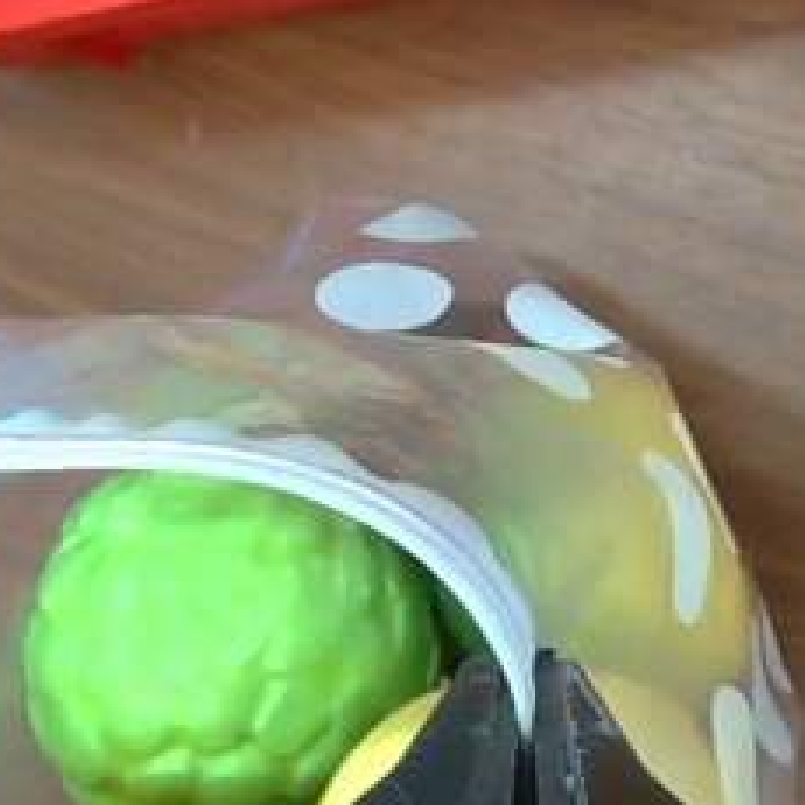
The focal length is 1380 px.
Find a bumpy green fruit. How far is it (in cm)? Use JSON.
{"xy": [225, 628], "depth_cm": 22.6}
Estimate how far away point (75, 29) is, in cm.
36.5
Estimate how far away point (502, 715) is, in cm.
12.7
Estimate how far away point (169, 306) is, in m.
0.440
